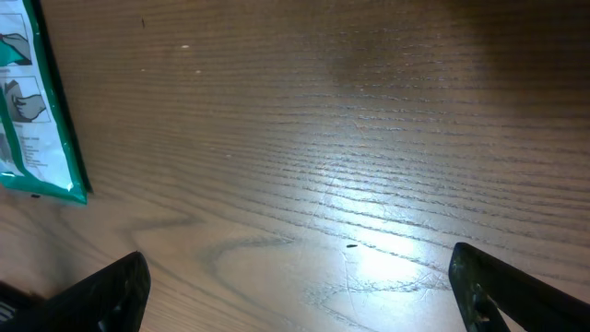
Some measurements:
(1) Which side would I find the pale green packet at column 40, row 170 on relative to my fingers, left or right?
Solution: left
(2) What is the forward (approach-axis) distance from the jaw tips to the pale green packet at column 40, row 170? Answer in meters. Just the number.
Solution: 0.182
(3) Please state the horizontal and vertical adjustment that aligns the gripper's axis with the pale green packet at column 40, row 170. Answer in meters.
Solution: left 0.243 and down 0.051
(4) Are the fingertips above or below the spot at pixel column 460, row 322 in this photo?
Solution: above
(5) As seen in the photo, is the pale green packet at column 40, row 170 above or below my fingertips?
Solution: above
